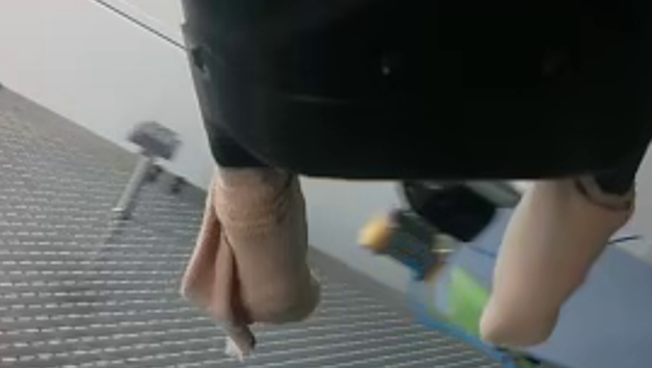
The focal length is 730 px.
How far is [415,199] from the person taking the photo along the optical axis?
19.61 inches

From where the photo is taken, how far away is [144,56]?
1.324 meters

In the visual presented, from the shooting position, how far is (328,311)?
0.852 meters

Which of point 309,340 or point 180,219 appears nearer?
point 309,340

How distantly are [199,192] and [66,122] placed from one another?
178 millimetres

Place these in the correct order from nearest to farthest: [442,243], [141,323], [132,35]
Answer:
1. [442,243]
2. [141,323]
3. [132,35]

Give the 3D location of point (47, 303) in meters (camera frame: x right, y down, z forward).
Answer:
(-0.232, 0.101, 0.624)

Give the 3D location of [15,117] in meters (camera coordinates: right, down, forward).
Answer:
(-0.354, -0.075, 0.875)

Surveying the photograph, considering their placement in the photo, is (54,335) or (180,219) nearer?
(54,335)

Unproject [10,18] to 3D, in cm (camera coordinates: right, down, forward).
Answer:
(-53.5, -28.0, 132.1)

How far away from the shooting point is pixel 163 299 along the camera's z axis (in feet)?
2.331

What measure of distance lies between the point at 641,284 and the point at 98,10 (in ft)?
3.638

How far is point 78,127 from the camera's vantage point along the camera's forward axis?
0.935 m

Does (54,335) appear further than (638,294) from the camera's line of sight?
No

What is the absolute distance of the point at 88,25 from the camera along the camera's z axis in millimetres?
1312

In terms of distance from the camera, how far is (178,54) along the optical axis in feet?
4.327

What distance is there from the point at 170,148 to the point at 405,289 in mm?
427

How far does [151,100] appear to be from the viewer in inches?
53.18

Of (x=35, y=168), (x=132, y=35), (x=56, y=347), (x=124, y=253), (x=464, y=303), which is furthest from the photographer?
(x=132, y=35)

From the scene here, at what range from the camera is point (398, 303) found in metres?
0.966

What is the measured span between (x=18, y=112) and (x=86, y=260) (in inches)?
10.68

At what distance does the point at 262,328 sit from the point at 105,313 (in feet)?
0.553

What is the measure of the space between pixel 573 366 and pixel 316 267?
41.2 cm
